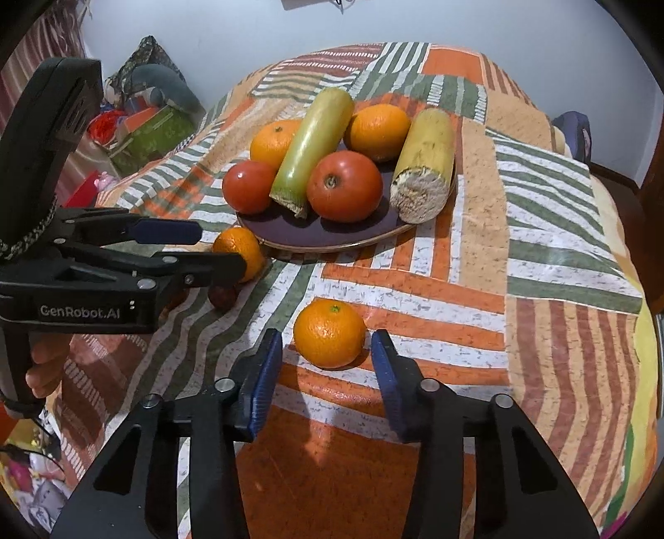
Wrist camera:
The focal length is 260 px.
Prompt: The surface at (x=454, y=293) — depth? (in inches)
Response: 5.3 in

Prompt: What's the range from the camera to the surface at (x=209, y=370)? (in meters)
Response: 0.132 m

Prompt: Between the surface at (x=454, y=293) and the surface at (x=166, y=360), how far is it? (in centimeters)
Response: 18.6 cm

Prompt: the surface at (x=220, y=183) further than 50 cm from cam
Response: no

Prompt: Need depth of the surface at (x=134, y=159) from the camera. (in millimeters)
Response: 1084 mm

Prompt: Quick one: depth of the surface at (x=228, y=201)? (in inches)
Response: 7.5 in

